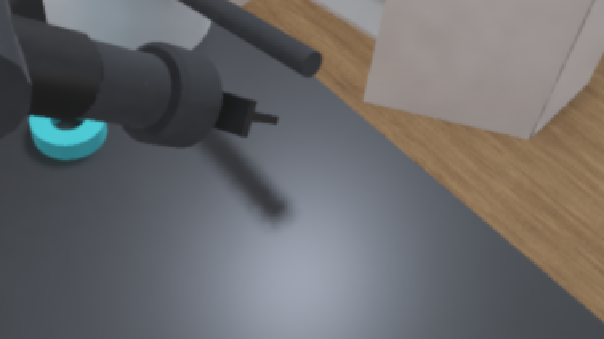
depth from camera for the spot at pixel (153, 111)
A. 180 mm B. 465 mm C. 289 mm D. 746 mm
B
What's the depth of the spot at pixel (527, 96) in this frame?
A. 1922 mm B. 982 mm
A
Between the spot at pixel (21, 101) and the spot at pixel (154, 335), which is nearer the lens?
A. the spot at pixel (154, 335) B. the spot at pixel (21, 101)
B
Give me the range from the camera to the spot at pixel (96, 115).
A. 240 mm B. 441 mm C. 809 mm
B
In this image, is the spot at pixel (476, 311) over 400 mm away from the camera?
A. Yes B. No
A
Can you estimate how far the spot at pixel (153, 111) is from the spot at pixel (476, 311)?
A. 1407 mm B. 2847 mm C. 344 mm D. 696 mm
C
